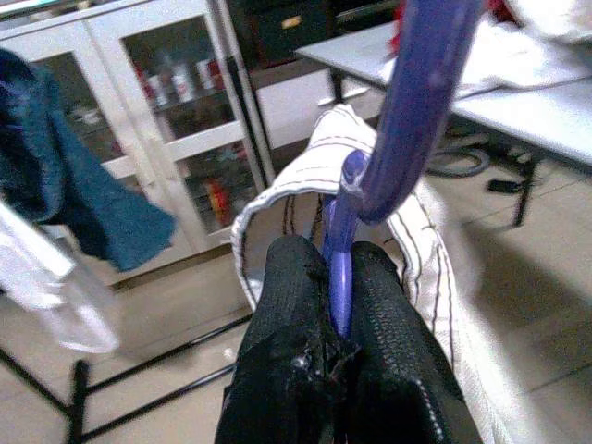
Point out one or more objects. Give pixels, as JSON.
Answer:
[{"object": "purple hanger", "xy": [407, 111]}]

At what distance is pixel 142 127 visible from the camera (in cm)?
111.3

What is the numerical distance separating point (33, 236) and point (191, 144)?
63.8 cm

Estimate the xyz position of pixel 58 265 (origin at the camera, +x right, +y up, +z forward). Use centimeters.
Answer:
(-37.6, -7.6, 59.3)

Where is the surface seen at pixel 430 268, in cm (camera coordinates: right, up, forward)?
(3.6, -1.4, 10.1)

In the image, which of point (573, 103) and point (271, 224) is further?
point (573, 103)

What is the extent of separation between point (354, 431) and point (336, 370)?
11 millimetres

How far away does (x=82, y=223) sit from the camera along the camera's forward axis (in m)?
0.658

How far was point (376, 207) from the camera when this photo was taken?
6.3 cm

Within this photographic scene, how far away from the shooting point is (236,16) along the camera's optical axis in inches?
43.32

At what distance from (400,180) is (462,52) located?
20mm

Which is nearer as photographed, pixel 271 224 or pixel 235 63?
pixel 271 224

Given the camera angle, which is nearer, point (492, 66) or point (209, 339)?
point (492, 66)

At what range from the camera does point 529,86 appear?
352 millimetres

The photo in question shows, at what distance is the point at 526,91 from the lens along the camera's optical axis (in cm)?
34.7

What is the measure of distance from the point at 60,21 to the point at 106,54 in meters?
0.116

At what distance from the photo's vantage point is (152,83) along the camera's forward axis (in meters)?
1.095

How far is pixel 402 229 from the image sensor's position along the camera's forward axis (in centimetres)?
9.8
